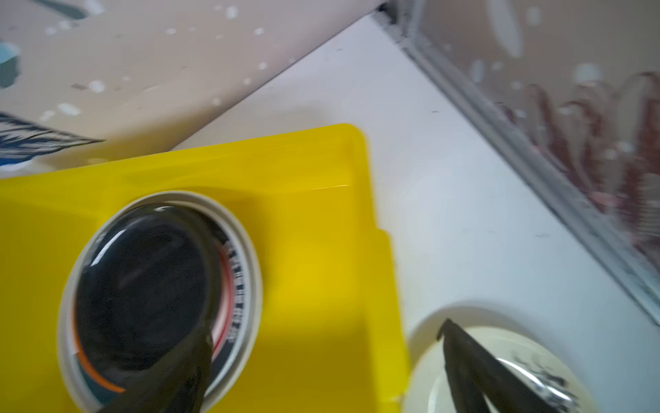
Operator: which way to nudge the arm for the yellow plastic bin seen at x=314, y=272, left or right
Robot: For the yellow plastic bin seen at x=314, y=272, it's left.
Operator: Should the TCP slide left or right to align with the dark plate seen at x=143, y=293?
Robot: I'd say left.
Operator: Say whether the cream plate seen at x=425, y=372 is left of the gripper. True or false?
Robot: False.
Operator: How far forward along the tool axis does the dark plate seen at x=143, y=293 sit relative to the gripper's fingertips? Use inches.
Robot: Something like 4 inches.
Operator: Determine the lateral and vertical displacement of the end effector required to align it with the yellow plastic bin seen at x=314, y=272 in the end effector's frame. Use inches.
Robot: The sideways and vertical offset from the gripper's axis to the yellow plastic bin seen at x=314, y=272 is 1 inch left and 3 inches down.
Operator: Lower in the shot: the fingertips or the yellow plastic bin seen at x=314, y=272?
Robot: In the shot, the fingertips appear lower than the yellow plastic bin seen at x=314, y=272.
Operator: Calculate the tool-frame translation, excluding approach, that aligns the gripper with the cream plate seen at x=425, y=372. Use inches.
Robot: To line the gripper up with the cream plate seen at x=425, y=372 in its own frame, it should move 3 inches right and 5 inches down.
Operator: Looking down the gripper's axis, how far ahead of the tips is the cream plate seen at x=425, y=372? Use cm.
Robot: Approx. 6 centimetres.
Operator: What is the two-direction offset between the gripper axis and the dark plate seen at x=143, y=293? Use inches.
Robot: The sideways and vertical offset from the gripper's axis to the dark plate seen at x=143, y=293 is 7 inches left and 3 inches down.
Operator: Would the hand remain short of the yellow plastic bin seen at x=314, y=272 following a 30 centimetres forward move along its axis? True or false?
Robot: False.
